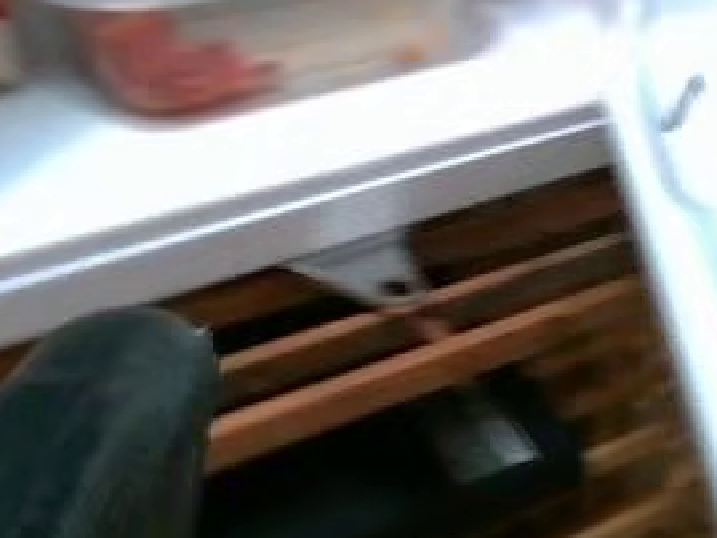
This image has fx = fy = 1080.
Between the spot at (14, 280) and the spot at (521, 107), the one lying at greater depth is the spot at (521, 107).
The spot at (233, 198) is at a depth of 39.7 cm.
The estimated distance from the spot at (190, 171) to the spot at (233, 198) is 2.3 cm.
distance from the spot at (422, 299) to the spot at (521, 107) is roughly 10.4 cm
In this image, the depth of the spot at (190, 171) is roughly 40.9 cm.
